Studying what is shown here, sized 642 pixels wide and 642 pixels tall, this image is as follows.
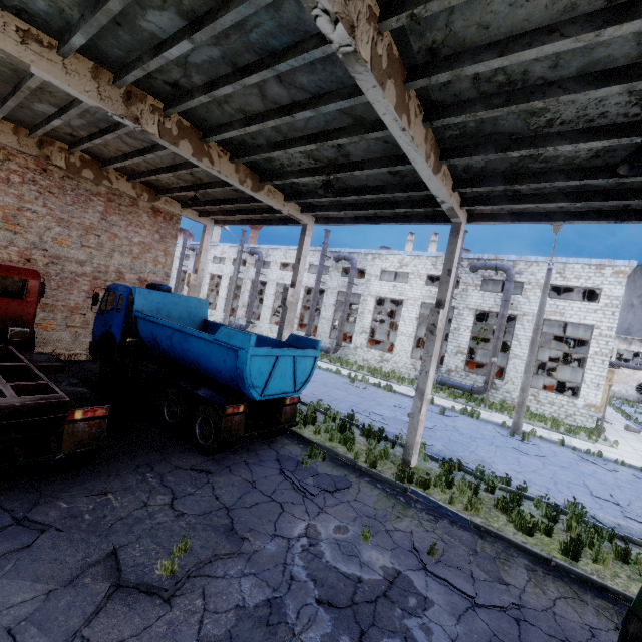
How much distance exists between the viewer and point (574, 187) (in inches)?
296

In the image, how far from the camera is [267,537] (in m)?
5.66

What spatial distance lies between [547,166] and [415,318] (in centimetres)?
2215

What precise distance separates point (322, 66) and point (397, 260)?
83.4 feet

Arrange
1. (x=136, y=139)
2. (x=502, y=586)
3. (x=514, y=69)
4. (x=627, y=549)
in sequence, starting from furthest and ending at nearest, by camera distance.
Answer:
1. (x=136, y=139)
2. (x=627, y=549)
3. (x=502, y=586)
4. (x=514, y=69)

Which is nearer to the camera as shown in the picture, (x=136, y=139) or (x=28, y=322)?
(x=28, y=322)

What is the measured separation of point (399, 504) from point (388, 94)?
8352 mm

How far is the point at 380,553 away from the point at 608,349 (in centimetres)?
2358

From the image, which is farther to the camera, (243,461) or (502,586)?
(243,461)

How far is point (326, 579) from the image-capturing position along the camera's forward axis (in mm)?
5004

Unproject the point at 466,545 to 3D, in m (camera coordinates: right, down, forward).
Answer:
(2.96, 4.55, 6.52)

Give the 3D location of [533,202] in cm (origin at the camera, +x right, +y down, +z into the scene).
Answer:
(536, -300, 811)

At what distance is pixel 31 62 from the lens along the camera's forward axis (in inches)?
240

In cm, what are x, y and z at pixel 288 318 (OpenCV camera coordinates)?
(-133, -10, 1314)

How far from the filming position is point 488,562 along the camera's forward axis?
19.9ft

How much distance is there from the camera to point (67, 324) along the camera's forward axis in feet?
44.8

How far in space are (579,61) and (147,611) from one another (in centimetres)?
950

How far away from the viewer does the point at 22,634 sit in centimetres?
348

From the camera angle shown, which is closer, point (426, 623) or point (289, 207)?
point (426, 623)

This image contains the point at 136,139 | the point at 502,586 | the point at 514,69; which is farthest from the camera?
the point at 136,139

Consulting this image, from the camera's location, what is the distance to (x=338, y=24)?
3990mm

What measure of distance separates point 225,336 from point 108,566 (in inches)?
179

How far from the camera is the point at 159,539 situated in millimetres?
5090
